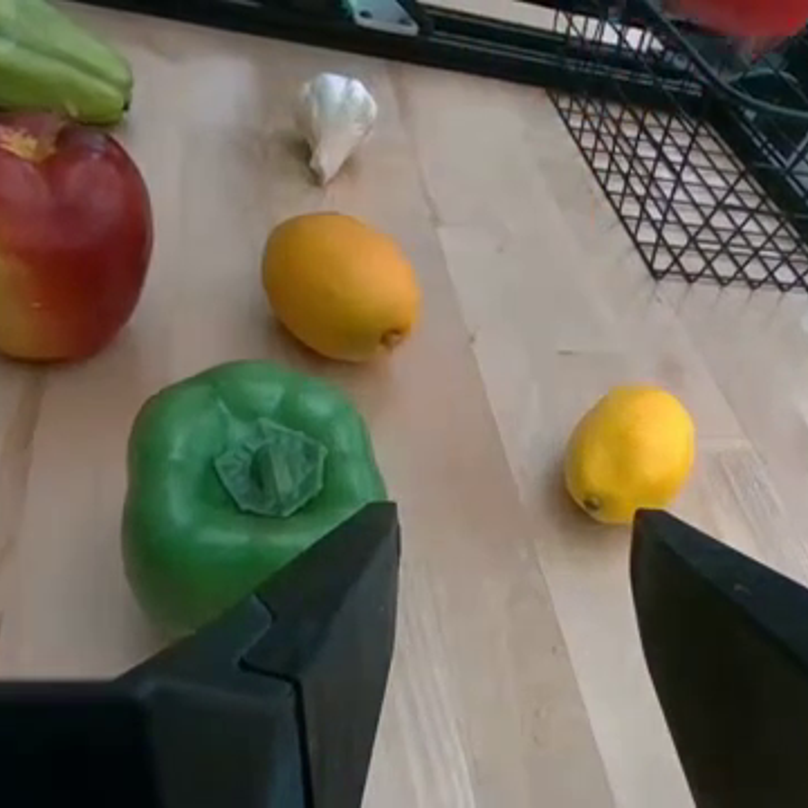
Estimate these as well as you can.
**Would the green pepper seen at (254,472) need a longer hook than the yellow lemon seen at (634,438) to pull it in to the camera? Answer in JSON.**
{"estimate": "no"}

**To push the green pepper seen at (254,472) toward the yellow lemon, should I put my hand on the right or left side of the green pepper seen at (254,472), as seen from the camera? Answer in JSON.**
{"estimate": "left"}

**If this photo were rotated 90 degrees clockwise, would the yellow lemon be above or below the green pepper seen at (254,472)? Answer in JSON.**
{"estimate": "below"}

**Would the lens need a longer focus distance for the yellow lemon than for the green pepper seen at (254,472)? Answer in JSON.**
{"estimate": "yes"}

